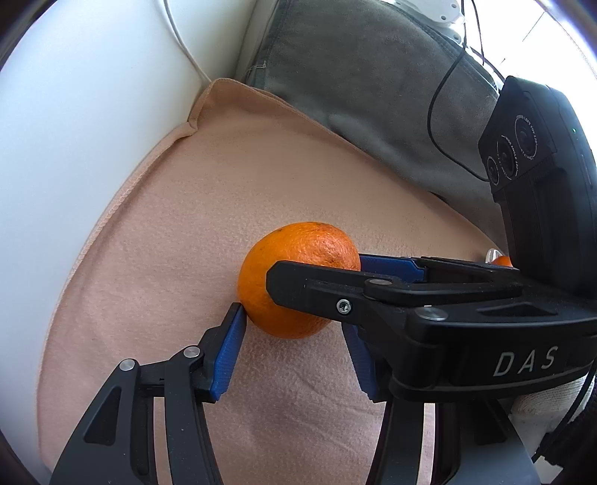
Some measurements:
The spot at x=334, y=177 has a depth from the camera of 237 mm.
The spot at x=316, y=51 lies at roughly 183 mm from the camera.
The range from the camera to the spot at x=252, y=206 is 187 mm.
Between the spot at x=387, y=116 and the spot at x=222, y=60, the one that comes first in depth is the spot at x=222, y=60.
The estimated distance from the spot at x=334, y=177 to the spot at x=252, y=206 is 102 mm.
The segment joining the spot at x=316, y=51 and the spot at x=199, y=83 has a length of 129 mm.
